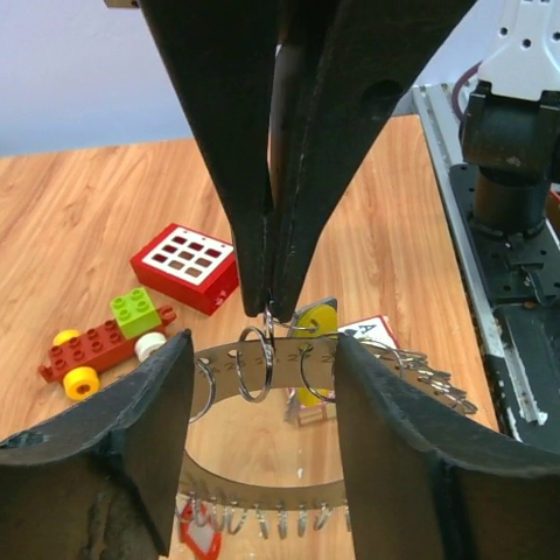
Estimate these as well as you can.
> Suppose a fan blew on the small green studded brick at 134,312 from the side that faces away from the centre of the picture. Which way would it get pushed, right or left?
right
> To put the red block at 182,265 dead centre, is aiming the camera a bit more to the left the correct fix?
yes
